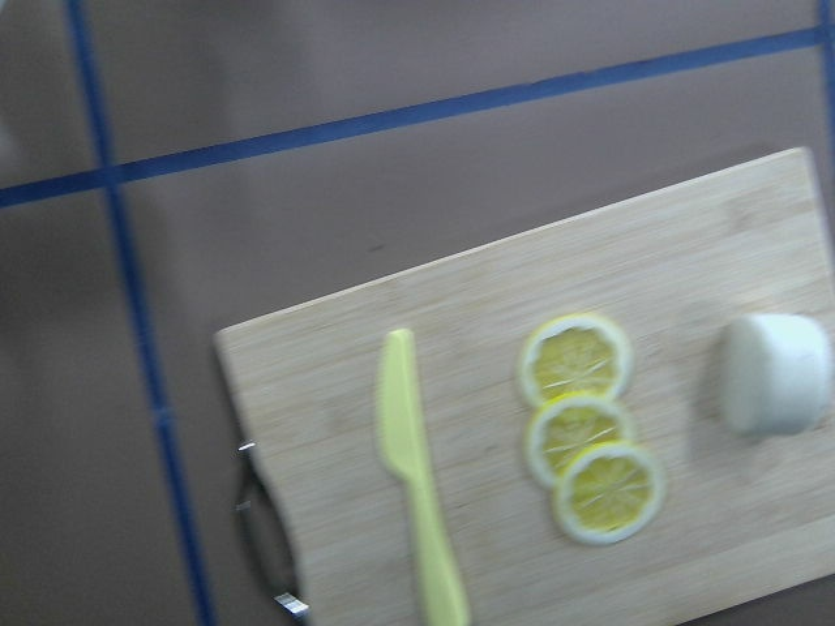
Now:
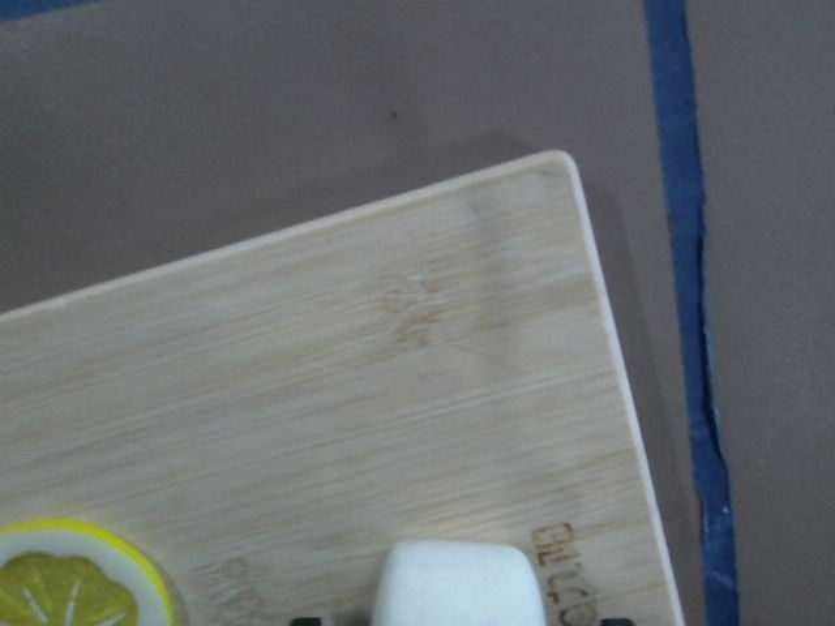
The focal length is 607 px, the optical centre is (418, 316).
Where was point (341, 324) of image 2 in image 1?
[711, 221]
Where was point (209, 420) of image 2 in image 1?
[652, 265]
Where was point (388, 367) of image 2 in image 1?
[730, 240]
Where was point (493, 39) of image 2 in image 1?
[765, 101]
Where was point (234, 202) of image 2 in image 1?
[653, 171]
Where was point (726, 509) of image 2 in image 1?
out of view
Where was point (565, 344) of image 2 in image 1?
[804, 229]
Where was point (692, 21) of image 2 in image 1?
out of view
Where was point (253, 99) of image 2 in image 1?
[664, 126]
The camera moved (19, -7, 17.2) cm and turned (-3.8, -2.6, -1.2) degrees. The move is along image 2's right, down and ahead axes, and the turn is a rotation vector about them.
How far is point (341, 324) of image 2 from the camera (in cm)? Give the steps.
Same point in image 1: (711, 221)
Lens distortion: small
Without the rotation = (711, 221) rotated by (3.8, 2.6, 1.2) degrees = (752, 183)
Parallax in x = 752 - 341 = 411 px
Pixels from centre = 752 - 418 = 334 px
Depth = (focal length * move right - pixels from centre * move ahead) / parallax = (607 * 19 - 334 * 17.2) / 411 = (11533 - 5744.8) / 411 = 5788.2 / 411 = 14.1 cm
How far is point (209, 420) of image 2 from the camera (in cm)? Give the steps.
Same point in image 1: (652, 265)
Lens distortion: small
Without the rotation = (652, 265) rotated by (3.8, 2.6, 1.2) degrees = (688, 228)
Parallax in x = 688 - 209 = 479 px
Pixels from centre = 688 - 418 = 270 px
Depth = (focal length * move right - pixels from centre * move ahead) / parallax = (607 * 19 - 270 * 17.2) / 479 = (11533 - 4644) / 479 = 6889 / 479 = 14.4 cm
